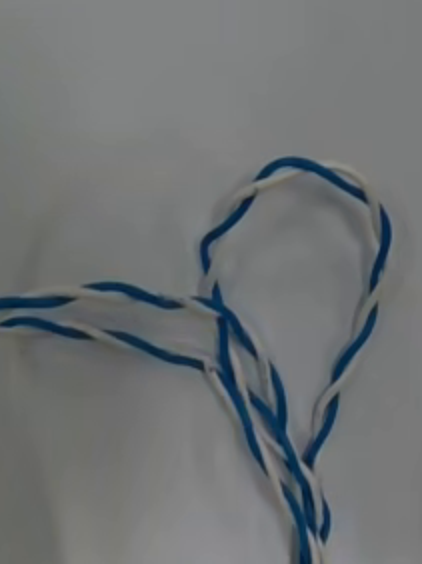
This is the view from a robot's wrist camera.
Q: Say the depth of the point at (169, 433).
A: About 105 millimetres.
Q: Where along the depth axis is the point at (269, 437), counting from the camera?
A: About 106 millimetres.
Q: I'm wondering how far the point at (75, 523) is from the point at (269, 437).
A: About 29 millimetres.
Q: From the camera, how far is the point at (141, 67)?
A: About 91 millimetres.
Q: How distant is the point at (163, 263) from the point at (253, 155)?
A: About 17 millimetres.
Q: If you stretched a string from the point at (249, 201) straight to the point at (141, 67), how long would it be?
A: About 20 millimetres.
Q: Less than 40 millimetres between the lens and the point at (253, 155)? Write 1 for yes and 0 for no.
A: 0
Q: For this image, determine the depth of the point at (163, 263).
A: About 98 millimetres.
